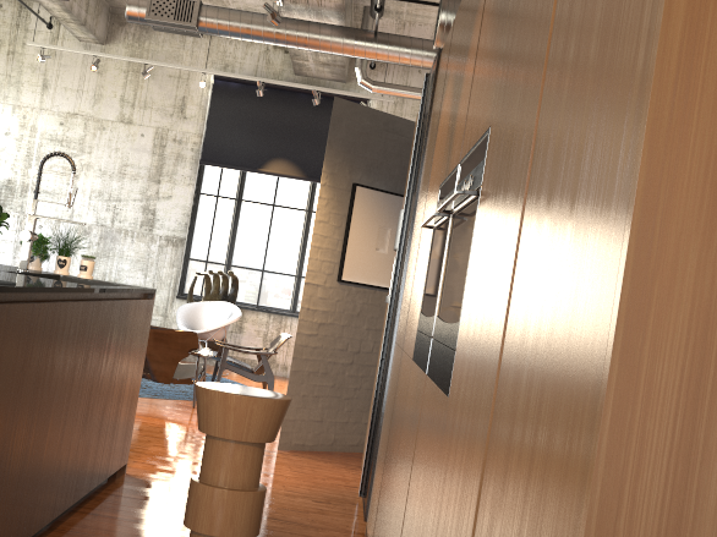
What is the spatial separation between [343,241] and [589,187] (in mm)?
8084

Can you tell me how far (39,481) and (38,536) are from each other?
18.3 inches

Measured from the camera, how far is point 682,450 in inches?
52.8

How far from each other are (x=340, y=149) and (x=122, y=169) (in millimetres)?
8043

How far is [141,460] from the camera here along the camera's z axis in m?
7.87

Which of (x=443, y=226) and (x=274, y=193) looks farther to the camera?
(x=274, y=193)

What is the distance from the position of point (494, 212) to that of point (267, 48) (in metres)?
14.6

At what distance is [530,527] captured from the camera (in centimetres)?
167

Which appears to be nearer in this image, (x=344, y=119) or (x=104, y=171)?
(x=344, y=119)

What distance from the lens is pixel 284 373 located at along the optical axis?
16758mm

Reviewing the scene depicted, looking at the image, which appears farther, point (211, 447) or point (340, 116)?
point (340, 116)

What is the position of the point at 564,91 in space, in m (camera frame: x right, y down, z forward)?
(0.38, -0.32, 1.98)

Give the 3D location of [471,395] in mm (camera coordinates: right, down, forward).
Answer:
(271, 305, 2616)

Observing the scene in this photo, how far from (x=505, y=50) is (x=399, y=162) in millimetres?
7018

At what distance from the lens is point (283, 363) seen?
55.0 ft

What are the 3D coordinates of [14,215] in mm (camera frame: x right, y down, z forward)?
(-5364, -820, 16769)

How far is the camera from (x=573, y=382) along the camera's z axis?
1.53 metres

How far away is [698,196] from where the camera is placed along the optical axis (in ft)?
4.42

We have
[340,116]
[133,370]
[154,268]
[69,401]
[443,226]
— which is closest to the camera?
[443,226]

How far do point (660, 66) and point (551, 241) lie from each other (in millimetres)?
565

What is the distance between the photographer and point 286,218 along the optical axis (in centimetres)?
1691

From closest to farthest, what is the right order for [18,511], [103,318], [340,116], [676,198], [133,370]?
[676,198] < [18,511] < [103,318] < [133,370] < [340,116]

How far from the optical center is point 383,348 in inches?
294
